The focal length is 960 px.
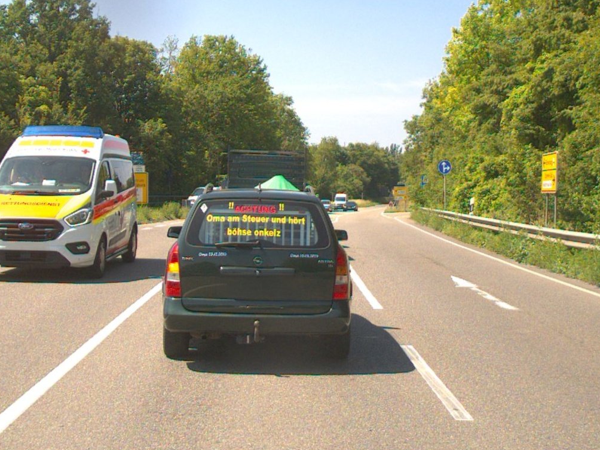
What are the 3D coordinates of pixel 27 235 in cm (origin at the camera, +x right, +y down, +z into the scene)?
(-434, 15, 1536)

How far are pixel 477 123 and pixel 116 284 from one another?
38.8 meters

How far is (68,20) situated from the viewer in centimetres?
6699

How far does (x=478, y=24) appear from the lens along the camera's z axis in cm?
5158

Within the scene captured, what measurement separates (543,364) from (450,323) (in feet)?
8.80

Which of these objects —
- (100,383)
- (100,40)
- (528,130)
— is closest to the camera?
(100,383)

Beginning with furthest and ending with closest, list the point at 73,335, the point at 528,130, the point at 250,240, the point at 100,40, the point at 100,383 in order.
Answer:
the point at 100,40
the point at 528,130
the point at 73,335
the point at 250,240
the point at 100,383

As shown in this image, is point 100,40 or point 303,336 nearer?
point 303,336

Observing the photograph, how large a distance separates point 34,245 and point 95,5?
5694 cm

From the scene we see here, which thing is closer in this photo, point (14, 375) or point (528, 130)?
point (14, 375)

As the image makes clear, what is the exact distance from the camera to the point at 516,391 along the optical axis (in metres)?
7.35

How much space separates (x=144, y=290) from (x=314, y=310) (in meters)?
6.37

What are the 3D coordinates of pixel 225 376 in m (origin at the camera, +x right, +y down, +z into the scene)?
(-0.60, 1.16, 7.81)

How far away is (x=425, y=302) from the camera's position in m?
12.9

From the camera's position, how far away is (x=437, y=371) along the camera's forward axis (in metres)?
8.08

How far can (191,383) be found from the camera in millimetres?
7770

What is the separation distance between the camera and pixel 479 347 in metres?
9.38

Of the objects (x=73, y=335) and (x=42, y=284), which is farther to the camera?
(x=42, y=284)

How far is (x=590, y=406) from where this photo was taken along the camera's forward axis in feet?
22.5

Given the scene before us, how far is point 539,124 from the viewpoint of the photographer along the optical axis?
3646cm

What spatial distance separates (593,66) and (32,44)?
51173 millimetres

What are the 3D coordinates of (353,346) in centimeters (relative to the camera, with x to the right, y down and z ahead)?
(46, 101, 844)

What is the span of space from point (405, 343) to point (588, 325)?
2762mm
